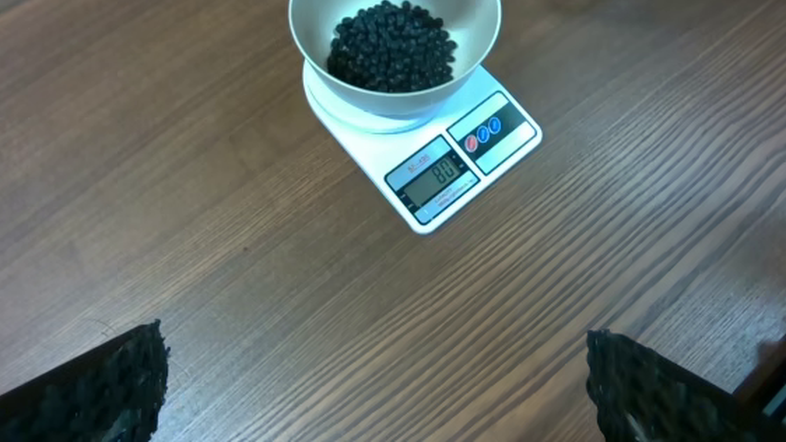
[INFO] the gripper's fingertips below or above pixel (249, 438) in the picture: above
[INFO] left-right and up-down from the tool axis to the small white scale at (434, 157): right by 0.04 metres, down by 0.08 metres
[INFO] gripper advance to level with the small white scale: 0.30 metres
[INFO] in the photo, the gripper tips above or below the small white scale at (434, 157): below
